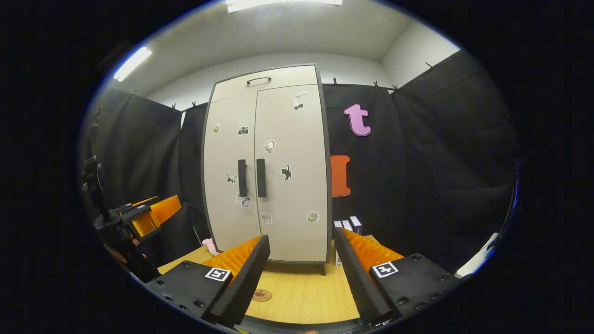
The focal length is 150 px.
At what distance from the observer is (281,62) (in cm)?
127.1

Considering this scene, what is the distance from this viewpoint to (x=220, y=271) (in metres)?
0.065

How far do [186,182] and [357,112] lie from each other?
65.38 inches

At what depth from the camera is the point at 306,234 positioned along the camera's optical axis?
0.503 meters

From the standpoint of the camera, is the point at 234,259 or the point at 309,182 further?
the point at 309,182

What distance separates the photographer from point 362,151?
965 mm

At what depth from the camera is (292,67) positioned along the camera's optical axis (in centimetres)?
54.7

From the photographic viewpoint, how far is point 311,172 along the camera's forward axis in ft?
1.652

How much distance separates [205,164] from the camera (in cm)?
54.8

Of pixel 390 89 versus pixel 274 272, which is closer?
pixel 274 272

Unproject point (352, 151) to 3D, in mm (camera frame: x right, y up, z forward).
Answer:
(382, 153, 972)

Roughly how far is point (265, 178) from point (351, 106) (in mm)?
913

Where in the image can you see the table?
(302, 297)

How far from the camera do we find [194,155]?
113.5 centimetres

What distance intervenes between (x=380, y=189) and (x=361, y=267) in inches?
41.13

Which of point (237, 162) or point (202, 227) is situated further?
point (202, 227)

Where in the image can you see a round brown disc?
[262,294]

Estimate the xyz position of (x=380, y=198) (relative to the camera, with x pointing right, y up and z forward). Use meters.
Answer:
(0.609, -0.229, 0.953)

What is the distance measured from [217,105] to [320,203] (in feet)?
2.180
